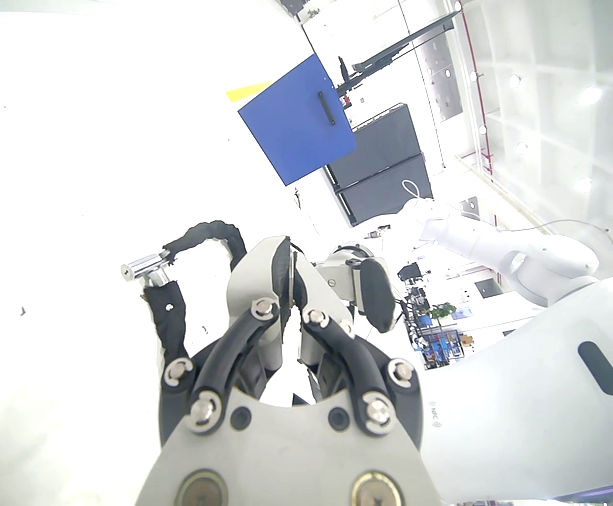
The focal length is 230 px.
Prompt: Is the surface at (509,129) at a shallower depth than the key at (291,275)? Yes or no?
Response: No.

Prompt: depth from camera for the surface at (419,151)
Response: 3655 mm.

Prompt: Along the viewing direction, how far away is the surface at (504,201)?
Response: 5077 mm.

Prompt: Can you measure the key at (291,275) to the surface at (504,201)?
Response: 7113 mm.

